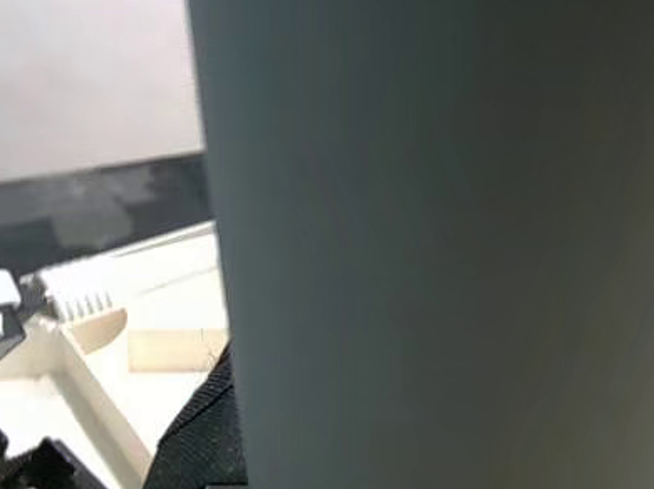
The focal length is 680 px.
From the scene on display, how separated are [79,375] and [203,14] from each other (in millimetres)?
351

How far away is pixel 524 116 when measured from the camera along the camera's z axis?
0.038m

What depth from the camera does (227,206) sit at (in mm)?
52

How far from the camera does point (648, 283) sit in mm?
42

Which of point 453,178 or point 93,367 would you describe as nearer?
point 453,178

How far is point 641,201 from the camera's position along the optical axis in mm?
40

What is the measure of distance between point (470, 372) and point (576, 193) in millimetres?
15

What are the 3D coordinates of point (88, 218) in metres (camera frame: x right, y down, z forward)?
(-0.181, -0.020, 0.522)

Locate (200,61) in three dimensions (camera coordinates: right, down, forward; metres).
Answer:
(-0.009, -0.013, 0.049)

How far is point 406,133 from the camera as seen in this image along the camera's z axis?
41 millimetres

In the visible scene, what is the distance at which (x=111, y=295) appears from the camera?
386 millimetres

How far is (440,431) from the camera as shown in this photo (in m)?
0.050

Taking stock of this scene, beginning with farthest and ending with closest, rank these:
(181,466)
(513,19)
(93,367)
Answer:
1. (93,367)
2. (181,466)
3. (513,19)

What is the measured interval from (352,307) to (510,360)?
0.011 m

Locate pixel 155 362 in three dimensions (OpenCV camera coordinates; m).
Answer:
(-0.094, 0.065, 0.381)

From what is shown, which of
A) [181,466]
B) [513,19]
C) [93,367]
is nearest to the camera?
[513,19]

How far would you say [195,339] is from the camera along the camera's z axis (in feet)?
1.306

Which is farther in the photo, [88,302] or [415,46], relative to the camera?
[88,302]

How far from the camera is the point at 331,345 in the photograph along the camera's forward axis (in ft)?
0.164

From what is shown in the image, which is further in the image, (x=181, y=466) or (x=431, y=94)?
(x=181, y=466)

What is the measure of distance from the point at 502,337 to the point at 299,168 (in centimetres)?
1.8

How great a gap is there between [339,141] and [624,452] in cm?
3.1
